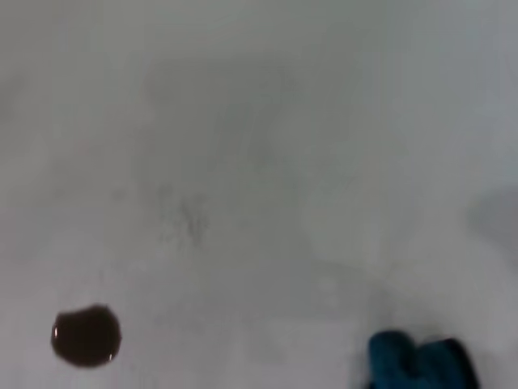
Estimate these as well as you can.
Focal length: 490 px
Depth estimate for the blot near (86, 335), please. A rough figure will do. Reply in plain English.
Its depth is about 31cm.

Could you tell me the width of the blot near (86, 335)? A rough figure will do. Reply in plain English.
Close to 5cm.

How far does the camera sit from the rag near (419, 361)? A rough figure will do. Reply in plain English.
That's 27cm.

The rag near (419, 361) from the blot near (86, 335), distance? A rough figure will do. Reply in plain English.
Around 20cm, point to point.

